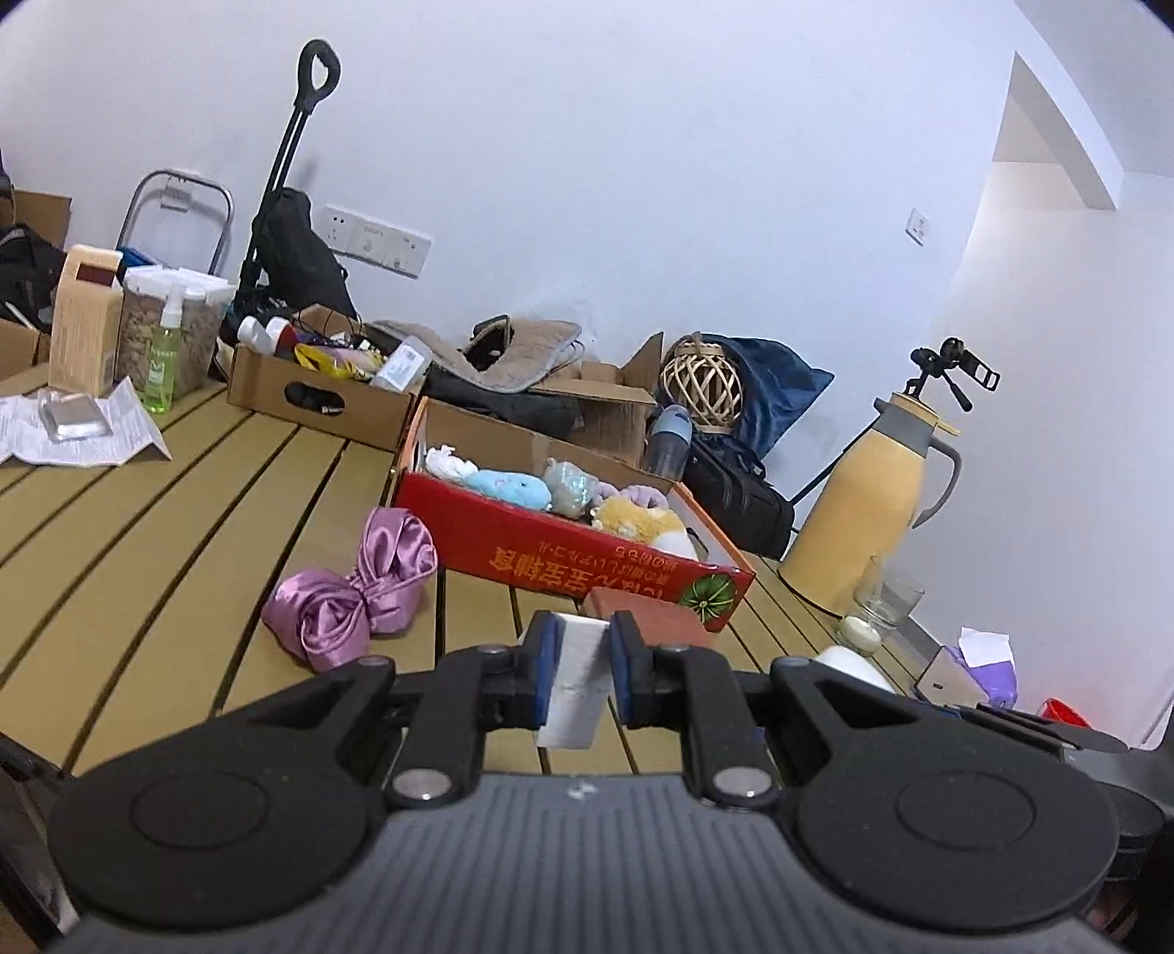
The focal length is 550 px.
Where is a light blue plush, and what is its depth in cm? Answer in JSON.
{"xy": [523, 488], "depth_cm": 54.2}
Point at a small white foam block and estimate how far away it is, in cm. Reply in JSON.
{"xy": [580, 687], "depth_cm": 15.0}
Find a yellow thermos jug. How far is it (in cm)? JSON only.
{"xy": [862, 514], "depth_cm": 64.8}
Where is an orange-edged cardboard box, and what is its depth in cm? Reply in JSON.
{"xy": [486, 538], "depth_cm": 41.4}
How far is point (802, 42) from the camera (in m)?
0.971
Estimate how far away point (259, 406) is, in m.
0.526
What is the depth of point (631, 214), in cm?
109.9
